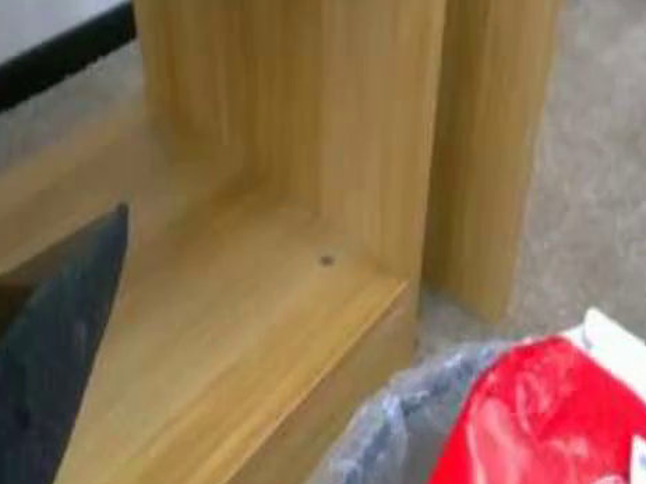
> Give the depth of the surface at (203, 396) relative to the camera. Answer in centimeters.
51.5 centimeters
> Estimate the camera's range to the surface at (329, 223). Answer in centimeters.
65.1 centimeters
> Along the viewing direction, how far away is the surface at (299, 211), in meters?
0.655 meters
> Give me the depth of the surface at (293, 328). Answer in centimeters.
55.9 centimeters
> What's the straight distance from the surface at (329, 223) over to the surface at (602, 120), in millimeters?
559 millimeters
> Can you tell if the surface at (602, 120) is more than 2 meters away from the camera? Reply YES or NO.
NO
